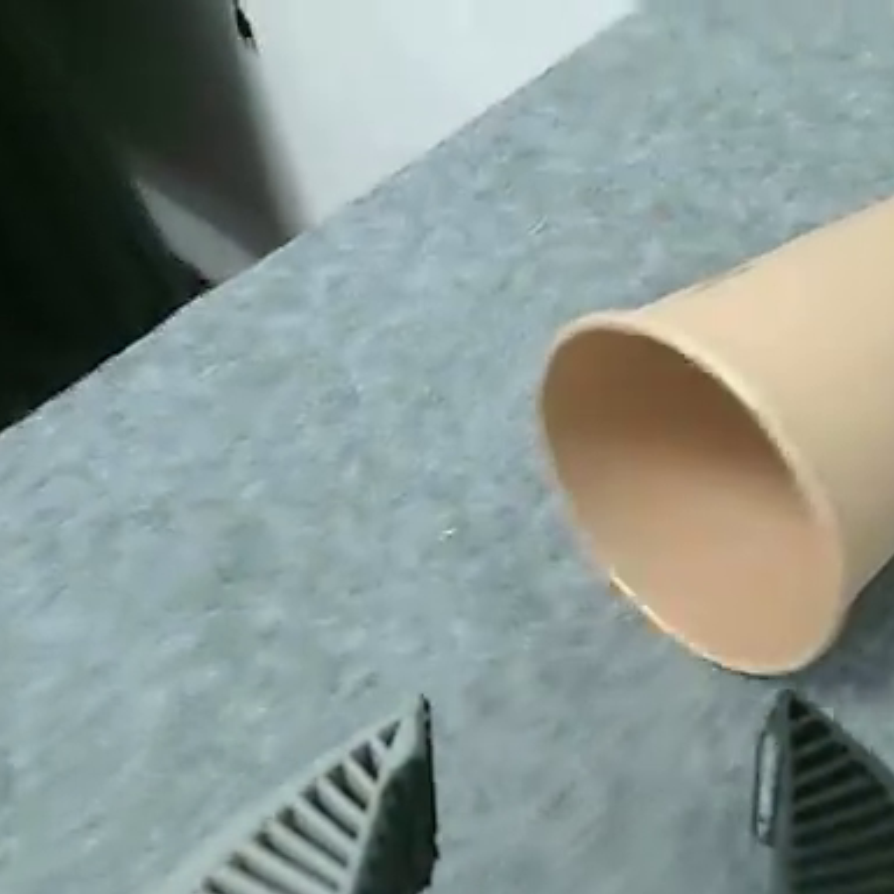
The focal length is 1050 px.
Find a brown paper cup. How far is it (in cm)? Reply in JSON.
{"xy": [755, 464], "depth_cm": 20.3}
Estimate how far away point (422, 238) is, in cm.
31.1
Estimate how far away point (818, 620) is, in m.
0.17
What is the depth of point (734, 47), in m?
0.33
